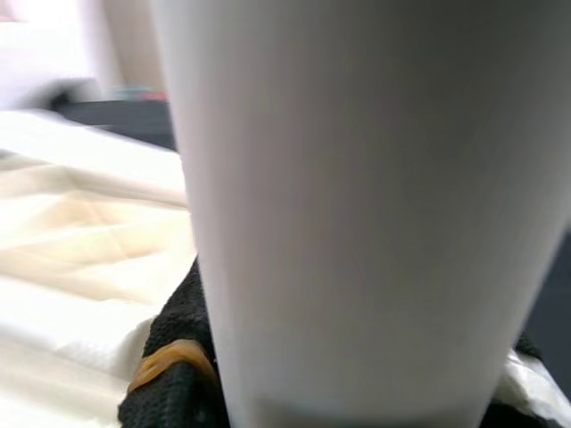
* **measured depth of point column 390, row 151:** 0.042 meters
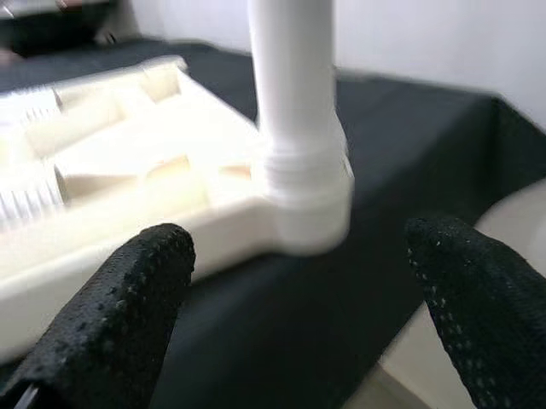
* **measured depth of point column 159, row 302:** 0.075 meters
